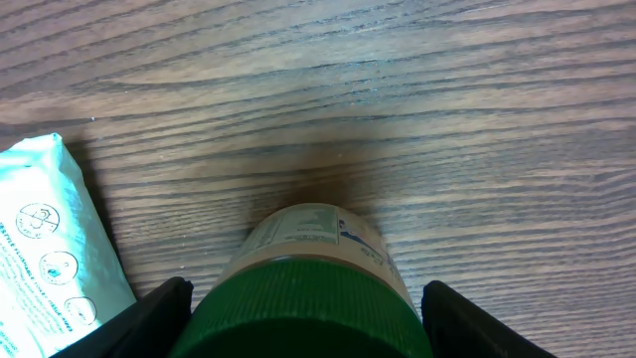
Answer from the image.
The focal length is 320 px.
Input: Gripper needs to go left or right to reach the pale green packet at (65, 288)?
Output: left
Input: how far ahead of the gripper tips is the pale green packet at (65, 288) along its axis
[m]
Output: roughly 0.020 m
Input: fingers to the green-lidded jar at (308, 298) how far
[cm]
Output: roughly 3.2 cm
